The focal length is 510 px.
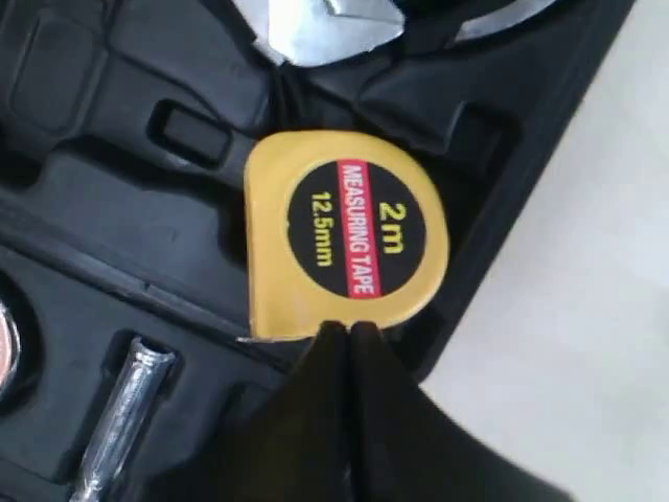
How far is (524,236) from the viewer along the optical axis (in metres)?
0.175

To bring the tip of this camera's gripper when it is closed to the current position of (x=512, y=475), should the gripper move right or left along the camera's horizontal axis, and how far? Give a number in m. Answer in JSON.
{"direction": "right", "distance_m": 0.019}

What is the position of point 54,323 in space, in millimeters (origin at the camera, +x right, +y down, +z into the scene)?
(-88, 29, 164)

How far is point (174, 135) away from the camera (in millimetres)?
174

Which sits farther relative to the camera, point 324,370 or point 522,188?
point 522,188

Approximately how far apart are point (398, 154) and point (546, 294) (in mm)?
74

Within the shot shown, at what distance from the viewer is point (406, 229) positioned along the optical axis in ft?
0.478

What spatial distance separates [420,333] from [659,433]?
0.322ft

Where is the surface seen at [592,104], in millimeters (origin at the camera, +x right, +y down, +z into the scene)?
(83, -41, 166)

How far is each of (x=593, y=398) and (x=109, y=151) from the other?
18.3 centimetres

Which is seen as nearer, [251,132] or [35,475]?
[251,132]

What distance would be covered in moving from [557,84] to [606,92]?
33mm

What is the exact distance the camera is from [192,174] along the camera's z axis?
17.0 centimetres

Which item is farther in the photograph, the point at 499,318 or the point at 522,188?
the point at 499,318

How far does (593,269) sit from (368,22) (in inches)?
4.33

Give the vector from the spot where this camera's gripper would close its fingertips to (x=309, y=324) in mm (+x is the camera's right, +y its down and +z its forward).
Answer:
(-8, -9, 15)

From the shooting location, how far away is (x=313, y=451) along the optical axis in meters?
0.065

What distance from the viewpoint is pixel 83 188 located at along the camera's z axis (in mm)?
153

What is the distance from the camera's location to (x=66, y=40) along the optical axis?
0.553 ft

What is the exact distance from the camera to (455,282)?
15.5 centimetres

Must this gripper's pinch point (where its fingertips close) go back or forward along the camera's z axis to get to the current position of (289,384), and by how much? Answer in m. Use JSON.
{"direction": "back", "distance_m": 0.034}

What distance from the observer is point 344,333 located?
0.109 m

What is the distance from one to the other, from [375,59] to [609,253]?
0.333ft

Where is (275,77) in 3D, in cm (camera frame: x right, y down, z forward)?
(-1.7, -4.5, 15.1)

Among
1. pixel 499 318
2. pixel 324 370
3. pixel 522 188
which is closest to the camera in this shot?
pixel 324 370

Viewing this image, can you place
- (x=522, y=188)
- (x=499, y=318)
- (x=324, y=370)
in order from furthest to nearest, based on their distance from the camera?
(x=499, y=318), (x=522, y=188), (x=324, y=370)

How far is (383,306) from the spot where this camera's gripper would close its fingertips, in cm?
2.6
